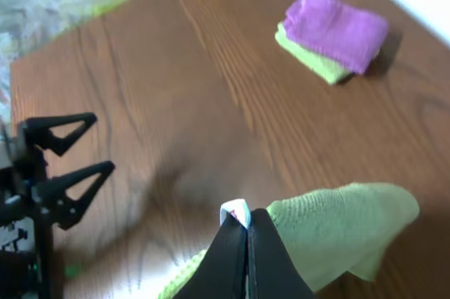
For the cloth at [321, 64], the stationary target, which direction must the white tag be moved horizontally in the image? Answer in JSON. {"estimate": "right"}
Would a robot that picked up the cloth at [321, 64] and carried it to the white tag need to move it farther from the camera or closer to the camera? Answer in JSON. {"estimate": "closer"}
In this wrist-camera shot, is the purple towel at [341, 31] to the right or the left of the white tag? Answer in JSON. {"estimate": "right"}
